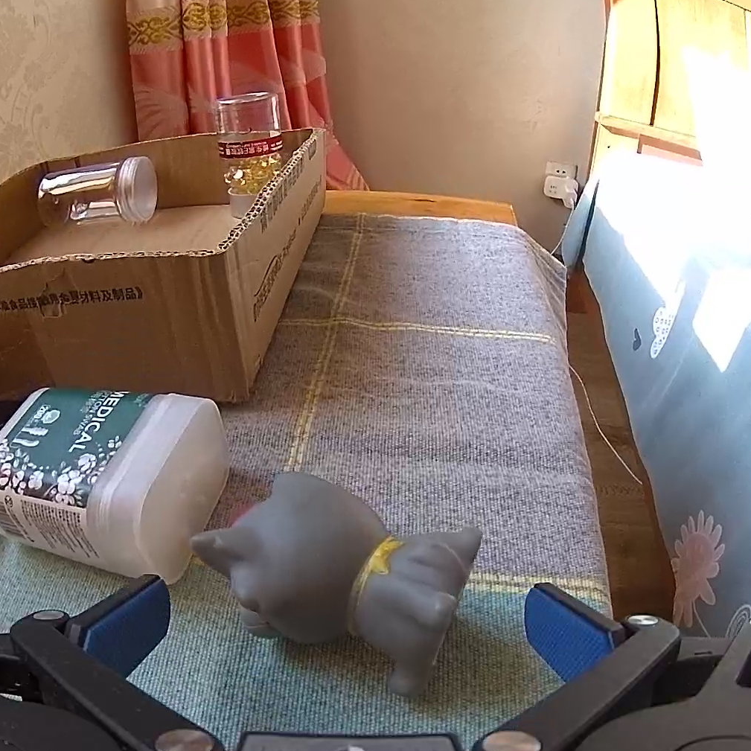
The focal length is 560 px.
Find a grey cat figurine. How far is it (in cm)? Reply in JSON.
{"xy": [312, 564], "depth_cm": 14.4}
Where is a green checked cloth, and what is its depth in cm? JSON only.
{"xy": [414, 379], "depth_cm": 26.0}
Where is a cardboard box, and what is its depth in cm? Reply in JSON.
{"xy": [1, 306], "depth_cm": 20.9}
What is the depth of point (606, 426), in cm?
102.1
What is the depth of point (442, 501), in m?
0.209
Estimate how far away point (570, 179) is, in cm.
124.0
